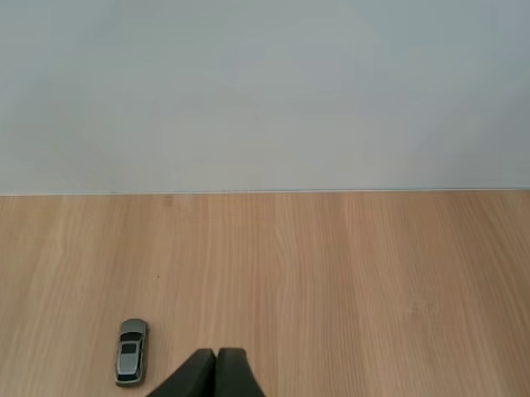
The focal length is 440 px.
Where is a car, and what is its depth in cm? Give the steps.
Pixel: (134, 329)
Edge pixels: (129, 384), (133, 319)
Span in the image = √((133 − 129)² + (384 − 319)²) = 65 px
Physical span ≈ 6.4 cm
Depth = focal length × physical span / span in the image = 440 × 6.4 / 65 = 43.3 cm
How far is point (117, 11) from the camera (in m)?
0.347
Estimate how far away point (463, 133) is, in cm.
46.3
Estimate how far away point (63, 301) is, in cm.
45.6
